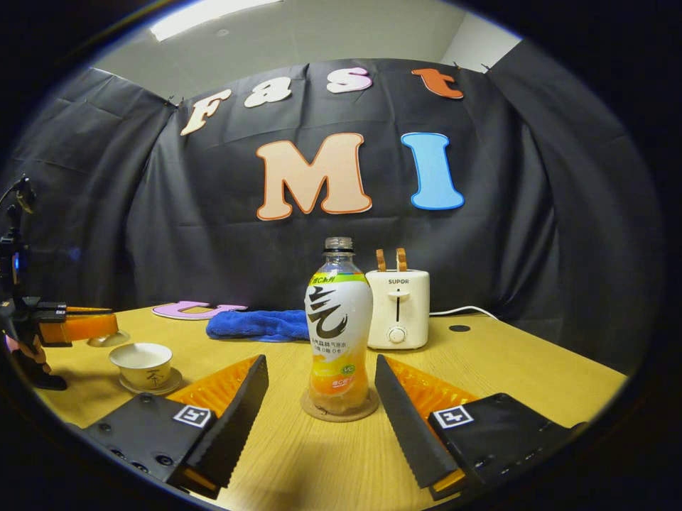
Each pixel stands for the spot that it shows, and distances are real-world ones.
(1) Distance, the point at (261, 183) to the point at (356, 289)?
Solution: around 73.2 cm
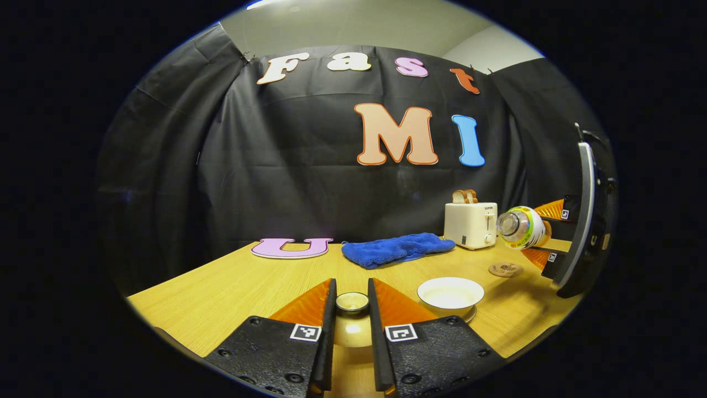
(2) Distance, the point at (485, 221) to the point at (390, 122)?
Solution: around 58.7 cm
